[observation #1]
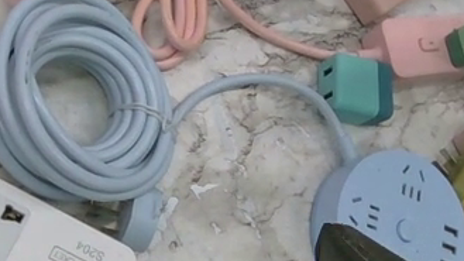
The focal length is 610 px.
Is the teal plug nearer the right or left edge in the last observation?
right
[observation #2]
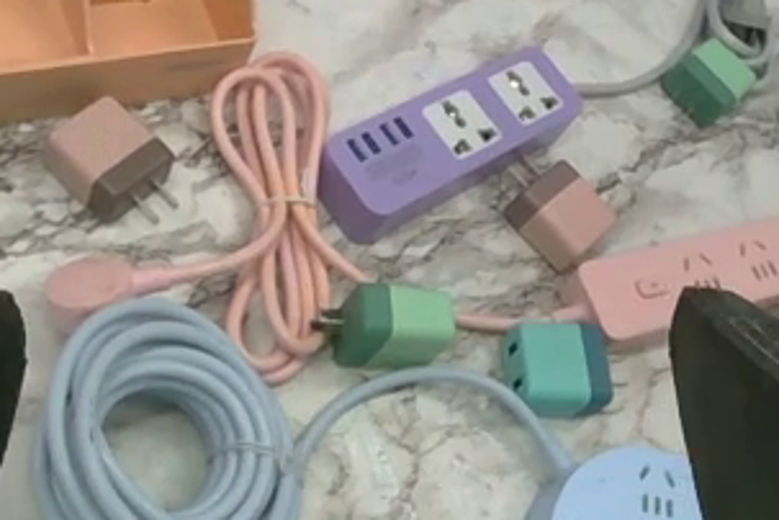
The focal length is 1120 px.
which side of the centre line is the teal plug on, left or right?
right
